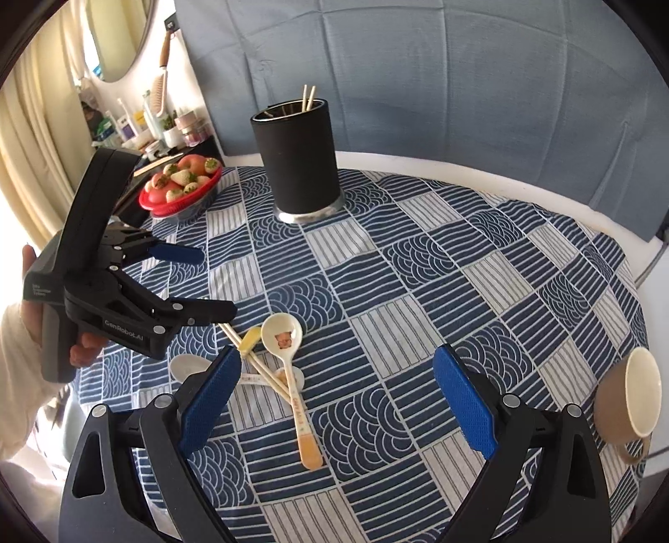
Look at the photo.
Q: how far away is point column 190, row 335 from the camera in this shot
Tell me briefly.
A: Approximately 27.1 centimetres.
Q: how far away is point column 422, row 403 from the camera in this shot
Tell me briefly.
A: Approximately 19.7 centimetres.
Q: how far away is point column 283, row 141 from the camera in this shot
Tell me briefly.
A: Approximately 27.8 centimetres.
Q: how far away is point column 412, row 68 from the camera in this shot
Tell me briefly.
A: Approximately 30.3 centimetres.
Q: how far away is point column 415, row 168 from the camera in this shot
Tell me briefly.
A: Approximately 44.4 centimetres.
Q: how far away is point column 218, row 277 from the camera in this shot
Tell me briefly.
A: Approximately 32.2 centimetres.
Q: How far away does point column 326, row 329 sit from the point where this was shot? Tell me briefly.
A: Maybe 25.7 centimetres.
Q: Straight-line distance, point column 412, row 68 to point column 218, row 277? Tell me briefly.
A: Estimated: 44.7 centimetres.
